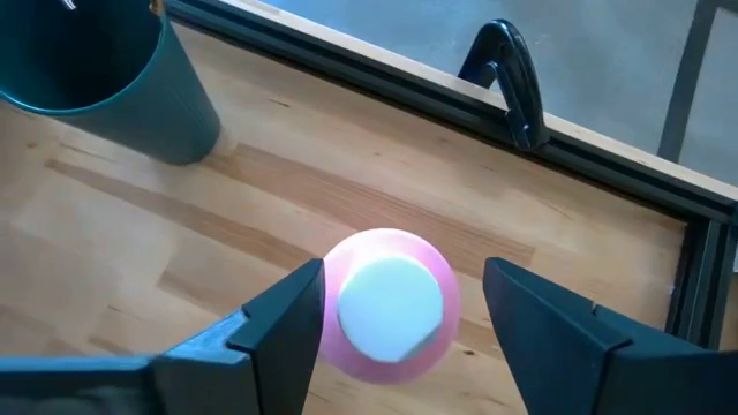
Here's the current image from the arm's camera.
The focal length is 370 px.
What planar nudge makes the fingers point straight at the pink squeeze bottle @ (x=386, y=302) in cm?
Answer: Move 0.8 cm to the left and 0.2 cm down.
